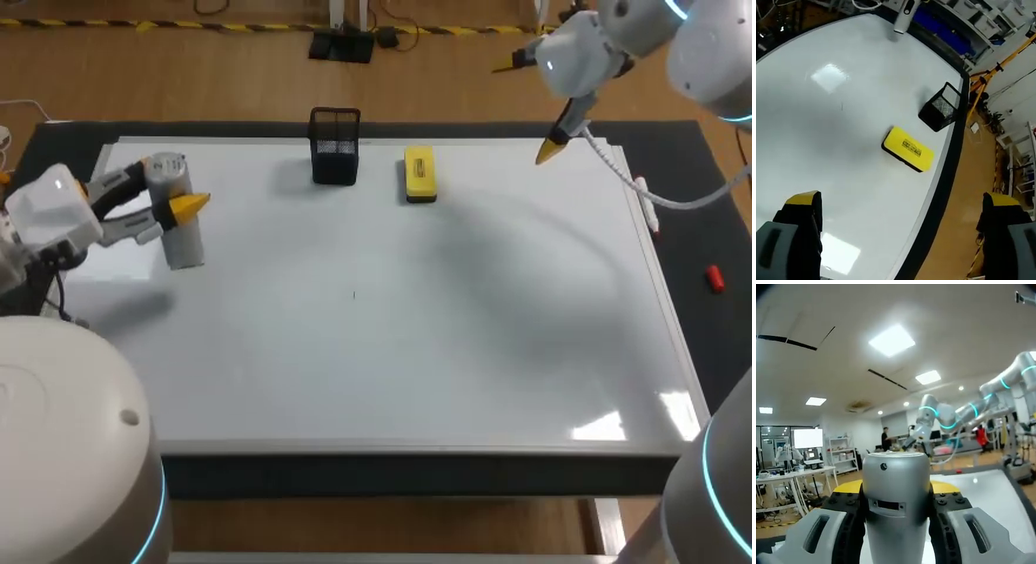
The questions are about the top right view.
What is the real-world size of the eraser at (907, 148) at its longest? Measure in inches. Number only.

4.4

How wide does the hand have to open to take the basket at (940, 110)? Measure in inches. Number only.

3.0

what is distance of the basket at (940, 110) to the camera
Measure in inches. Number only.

13.0

